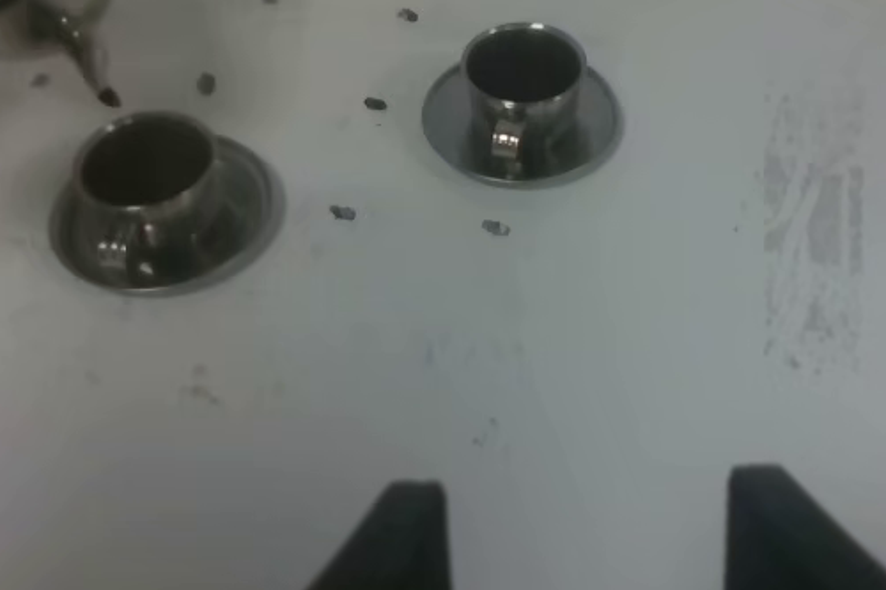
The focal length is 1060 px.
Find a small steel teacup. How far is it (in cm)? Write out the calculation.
Pixel: (523, 69)
Endpoints: (507, 25), (552, 141)
Size in the image = √((552 - 507)² + (141 - 25)²) = 124 px
Physical size ≈ 6.1 cm
Distance = focal length · physical size / size in the image = 1060 · 6.1 / 124 = 52.1 cm
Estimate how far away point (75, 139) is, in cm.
51.5
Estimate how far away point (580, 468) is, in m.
0.403
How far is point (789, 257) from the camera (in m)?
0.470
